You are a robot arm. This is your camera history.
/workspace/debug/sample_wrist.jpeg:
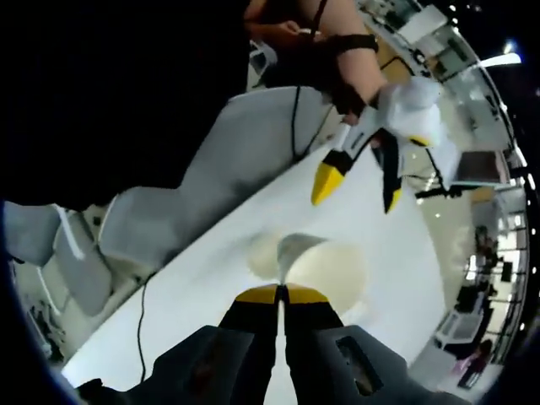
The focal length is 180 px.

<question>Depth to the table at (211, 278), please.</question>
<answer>31.3 cm.</answer>
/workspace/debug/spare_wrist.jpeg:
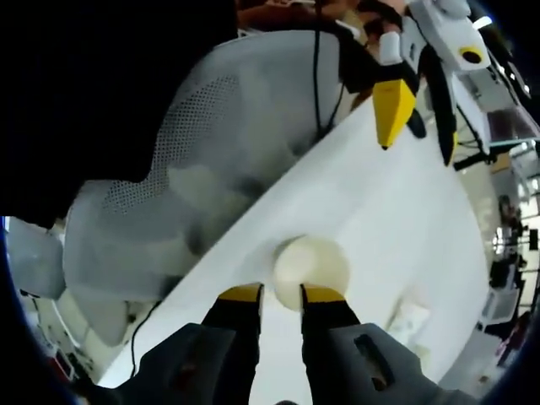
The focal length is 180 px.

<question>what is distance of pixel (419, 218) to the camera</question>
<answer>28.9 cm.</answer>
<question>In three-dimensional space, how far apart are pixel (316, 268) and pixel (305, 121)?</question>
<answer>21.5 cm.</answer>
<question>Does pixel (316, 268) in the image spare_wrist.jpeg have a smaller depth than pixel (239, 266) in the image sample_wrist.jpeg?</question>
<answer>Yep.</answer>
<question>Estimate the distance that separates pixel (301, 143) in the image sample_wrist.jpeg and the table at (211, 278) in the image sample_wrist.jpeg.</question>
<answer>33.7 cm.</answer>
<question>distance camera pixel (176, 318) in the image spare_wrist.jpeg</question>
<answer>19.7 cm.</answer>
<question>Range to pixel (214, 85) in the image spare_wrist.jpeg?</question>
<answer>13.9 cm.</answer>
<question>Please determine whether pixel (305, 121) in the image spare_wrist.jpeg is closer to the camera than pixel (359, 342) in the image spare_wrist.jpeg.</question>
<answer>Nope.</answer>
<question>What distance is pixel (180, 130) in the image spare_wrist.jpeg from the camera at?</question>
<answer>14.7 cm.</answer>
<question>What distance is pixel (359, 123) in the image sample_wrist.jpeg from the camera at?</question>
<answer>17.0 cm.</answer>
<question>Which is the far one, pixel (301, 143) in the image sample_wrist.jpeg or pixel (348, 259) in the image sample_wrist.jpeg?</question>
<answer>Pixel (301, 143) in the image sample_wrist.jpeg.</answer>
